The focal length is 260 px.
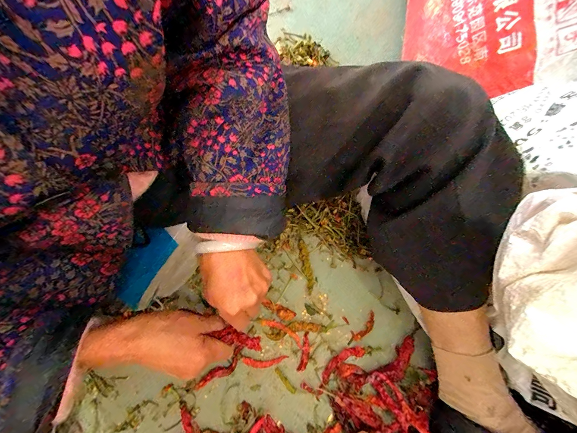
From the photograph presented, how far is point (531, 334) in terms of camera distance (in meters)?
0.134

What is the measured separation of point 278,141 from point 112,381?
0.412 meters

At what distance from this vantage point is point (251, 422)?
353 mm

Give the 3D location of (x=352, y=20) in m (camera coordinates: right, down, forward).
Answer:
(0.135, -0.411, 0.536)

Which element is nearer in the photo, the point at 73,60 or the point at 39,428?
the point at 73,60

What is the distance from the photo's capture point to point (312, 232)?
16.15 inches

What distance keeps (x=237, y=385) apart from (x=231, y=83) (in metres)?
0.387

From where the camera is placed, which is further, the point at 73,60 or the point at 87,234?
the point at 87,234

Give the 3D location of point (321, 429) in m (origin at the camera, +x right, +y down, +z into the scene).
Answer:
(0.045, 0.292, 0.352)

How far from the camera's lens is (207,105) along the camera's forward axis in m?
0.234

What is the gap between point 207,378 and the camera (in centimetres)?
36.0

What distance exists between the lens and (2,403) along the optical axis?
7.39 inches

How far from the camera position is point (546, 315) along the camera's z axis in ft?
0.442

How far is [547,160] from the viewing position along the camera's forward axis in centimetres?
24.6

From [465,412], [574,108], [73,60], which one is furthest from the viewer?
[465,412]

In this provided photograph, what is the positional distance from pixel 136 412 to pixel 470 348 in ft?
1.476

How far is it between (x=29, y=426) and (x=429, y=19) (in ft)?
2.132

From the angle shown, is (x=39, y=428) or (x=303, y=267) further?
(x=303, y=267)

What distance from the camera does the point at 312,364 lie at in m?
0.371

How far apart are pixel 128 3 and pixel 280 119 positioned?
0.158 m

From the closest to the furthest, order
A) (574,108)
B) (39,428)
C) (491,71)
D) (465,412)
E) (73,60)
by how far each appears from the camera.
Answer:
1. (73,60)
2. (39,428)
3. (574,108)
4. (465,412)
5. (491,71)

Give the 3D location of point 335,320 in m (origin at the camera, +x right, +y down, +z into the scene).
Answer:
(0.071, 0.157, 0.387)

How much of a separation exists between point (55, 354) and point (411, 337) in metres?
0.411
